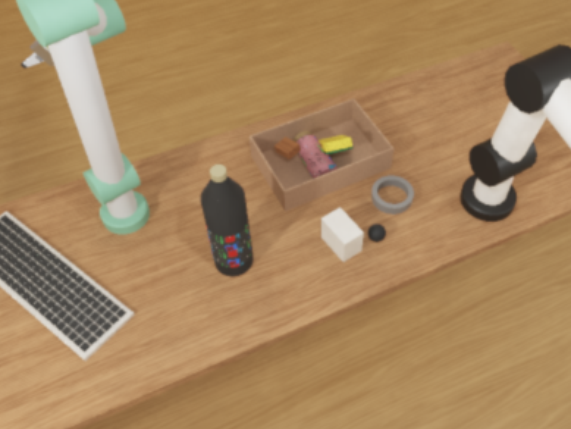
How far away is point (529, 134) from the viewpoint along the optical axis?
123.9 centimetres

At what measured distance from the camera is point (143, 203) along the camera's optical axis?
1.49 m

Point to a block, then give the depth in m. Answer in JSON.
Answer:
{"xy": [341, 234], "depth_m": 1.371}

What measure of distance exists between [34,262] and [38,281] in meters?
0.05

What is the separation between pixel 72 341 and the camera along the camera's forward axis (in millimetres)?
1308

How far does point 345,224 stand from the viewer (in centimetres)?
138.7

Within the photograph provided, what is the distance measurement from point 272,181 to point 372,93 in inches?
17.61

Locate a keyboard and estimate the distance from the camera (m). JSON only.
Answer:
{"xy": [47, 284], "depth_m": 1.388}

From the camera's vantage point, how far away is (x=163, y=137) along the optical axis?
2.88 meters

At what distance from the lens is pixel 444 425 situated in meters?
2.05

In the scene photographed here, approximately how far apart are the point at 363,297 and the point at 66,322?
62.2 centimetres

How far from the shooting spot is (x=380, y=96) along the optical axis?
1.73 metres

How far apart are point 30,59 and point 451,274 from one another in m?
1.67

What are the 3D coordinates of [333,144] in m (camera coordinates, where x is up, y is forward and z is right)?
(0.170, 1.507, 0.119)

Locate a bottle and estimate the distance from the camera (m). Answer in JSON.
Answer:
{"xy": [226, 224], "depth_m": 1.241}

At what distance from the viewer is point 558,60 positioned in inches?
43.69

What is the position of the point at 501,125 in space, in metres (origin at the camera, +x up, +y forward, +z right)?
(0.187, 1.276, 0.454)
